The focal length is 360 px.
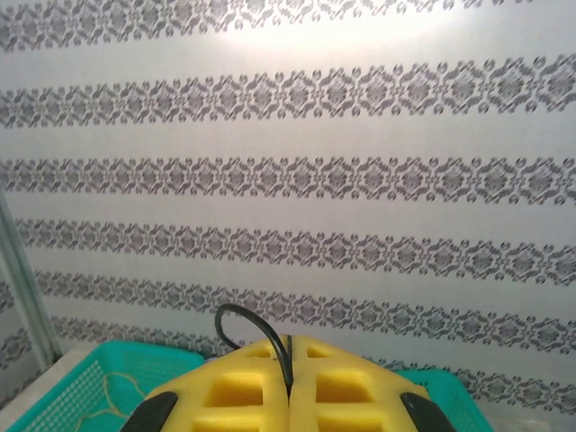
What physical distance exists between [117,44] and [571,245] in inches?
31.37

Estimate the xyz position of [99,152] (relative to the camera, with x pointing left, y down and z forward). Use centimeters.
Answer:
(36.5, -13.0, 67.9)

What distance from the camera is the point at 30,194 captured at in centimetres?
75.9

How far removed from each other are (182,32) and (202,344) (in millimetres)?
631

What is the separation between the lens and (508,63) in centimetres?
47.1

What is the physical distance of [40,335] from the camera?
2.934 ft

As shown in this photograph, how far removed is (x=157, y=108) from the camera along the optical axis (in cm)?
61.8

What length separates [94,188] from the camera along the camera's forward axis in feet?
2.344

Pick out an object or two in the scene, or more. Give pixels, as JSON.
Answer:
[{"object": "pinched black cable", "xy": [243, 310]}]

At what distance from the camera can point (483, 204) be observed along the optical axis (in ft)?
1.788

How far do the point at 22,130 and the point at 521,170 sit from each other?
2.956ft

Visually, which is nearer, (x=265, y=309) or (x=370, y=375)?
(x=370, y=375)

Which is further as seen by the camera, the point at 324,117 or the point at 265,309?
the point at 265,309

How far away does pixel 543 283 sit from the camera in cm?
56.5

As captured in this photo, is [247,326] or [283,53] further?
[247,326]

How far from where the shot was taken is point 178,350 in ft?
2.448

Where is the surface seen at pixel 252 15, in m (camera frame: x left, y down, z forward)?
(0.054, -0.307, 0.528)

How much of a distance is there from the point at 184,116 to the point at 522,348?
71.9cm
